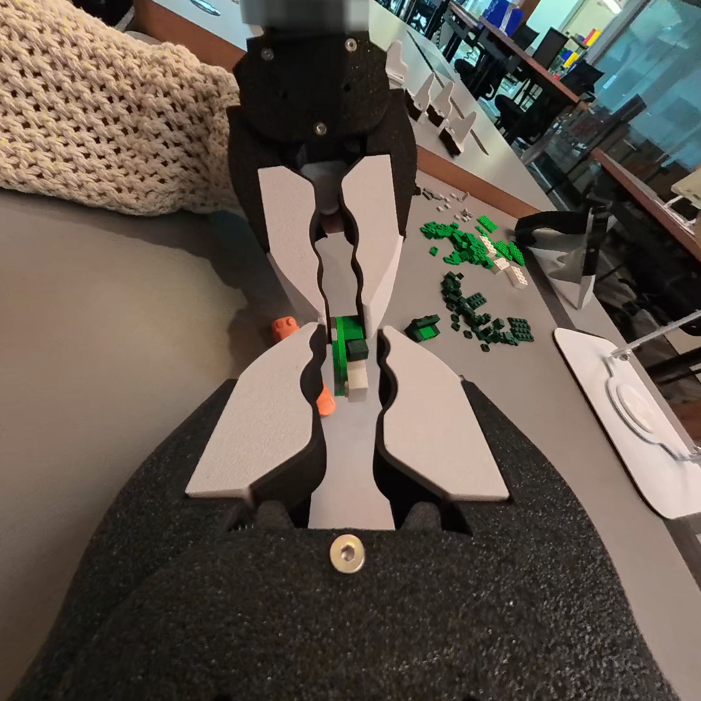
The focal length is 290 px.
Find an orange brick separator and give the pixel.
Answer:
[284,326]

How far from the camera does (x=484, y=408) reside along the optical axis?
0.275 feet

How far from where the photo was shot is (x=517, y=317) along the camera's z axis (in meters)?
0.372

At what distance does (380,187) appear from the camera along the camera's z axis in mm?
148

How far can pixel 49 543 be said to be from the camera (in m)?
0.114

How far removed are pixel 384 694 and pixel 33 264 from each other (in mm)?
235

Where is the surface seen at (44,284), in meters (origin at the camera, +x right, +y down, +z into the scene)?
(-0.165, -0.035, 0.159)

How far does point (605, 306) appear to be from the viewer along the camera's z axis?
6.932 ft

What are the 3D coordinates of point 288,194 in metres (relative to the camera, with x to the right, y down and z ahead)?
(-0.031, -0.078, 0.147)

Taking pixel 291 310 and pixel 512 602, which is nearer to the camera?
pixel 512 602

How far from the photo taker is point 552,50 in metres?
3.117

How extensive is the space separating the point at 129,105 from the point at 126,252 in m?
0.086

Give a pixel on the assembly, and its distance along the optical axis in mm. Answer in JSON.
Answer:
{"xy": [347, 341], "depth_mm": 150}

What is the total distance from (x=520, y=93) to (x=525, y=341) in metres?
4.265

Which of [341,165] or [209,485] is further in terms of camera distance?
[341,165]

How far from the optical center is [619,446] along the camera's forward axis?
31.2 centimetres

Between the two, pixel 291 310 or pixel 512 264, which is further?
pixel 512 264

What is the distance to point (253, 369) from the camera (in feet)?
0.318

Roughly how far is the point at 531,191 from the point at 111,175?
0.721 meters
